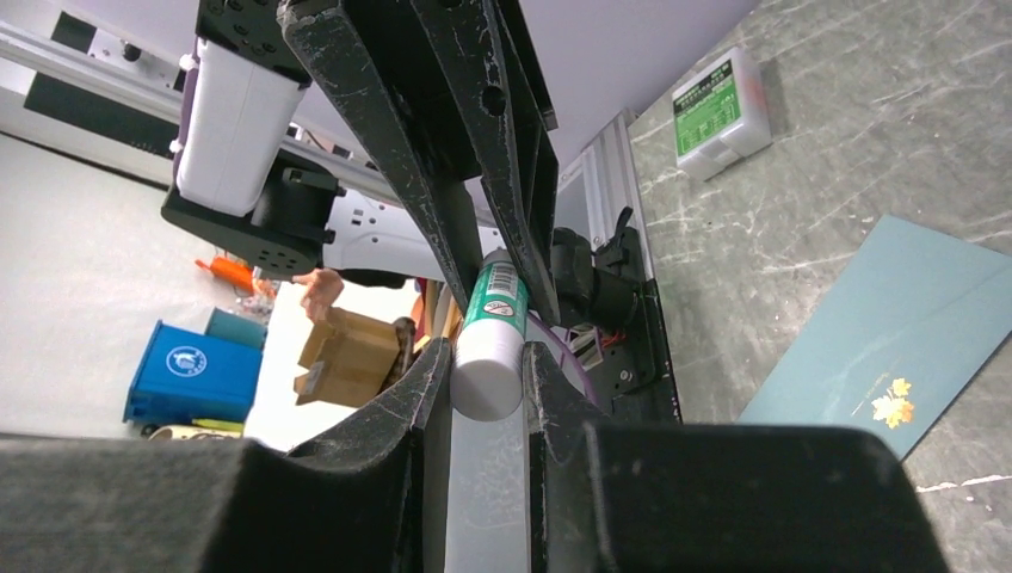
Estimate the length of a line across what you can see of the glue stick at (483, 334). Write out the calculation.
Real size ≈ 1.8 cm
Edges: (461, 333), (524, 337)
Size in the image = √((524 − 461)² + (337 − 333)²) = 63 px
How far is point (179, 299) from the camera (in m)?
2.75
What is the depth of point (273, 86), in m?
0.29
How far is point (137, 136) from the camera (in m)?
0.81
